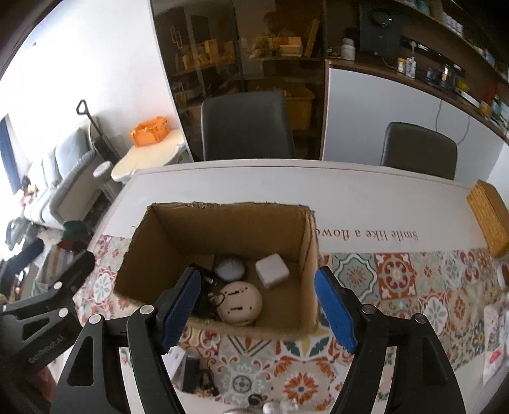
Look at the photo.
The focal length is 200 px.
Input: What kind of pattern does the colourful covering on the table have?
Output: It has a patchwork of ornate, tile-like squares with floral and geometric designs.
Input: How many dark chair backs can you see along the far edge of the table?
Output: There are two dark chair backs along the far edge of the table.
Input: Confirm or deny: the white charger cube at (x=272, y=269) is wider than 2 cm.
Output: yep
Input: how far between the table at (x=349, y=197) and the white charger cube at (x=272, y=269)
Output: 27.3 cm
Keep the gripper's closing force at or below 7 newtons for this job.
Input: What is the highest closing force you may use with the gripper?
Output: The highest closing force allowed is 7 newtons.
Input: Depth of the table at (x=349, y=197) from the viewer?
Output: 43.6 cm
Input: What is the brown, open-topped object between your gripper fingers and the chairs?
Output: A cardboard box
